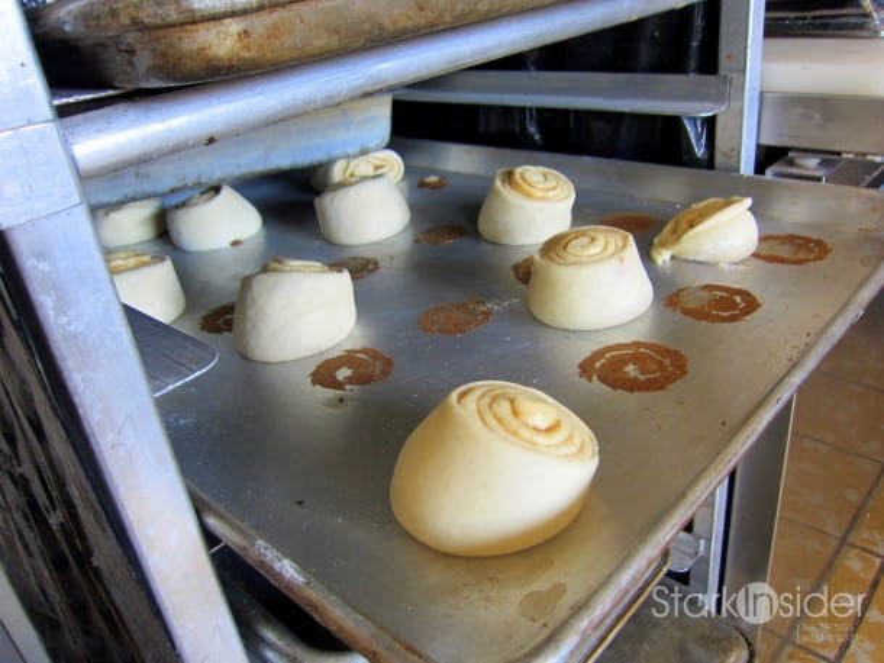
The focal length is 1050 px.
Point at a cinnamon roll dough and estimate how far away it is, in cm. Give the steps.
Position in the image: (493, 470)
Endpoints: (392, 505), (593, 435)
Apparent size = √((593 − 392)² + (505 − 435)²) = 213 px
Physical size ≈ 9.0 cm
Depth = focal length × physical size ÷ apparent size = 1050 × 9.0 ÷ 213 = 44.4 cm
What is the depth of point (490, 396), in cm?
45.9
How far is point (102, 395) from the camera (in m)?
0.353
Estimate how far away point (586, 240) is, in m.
0.586
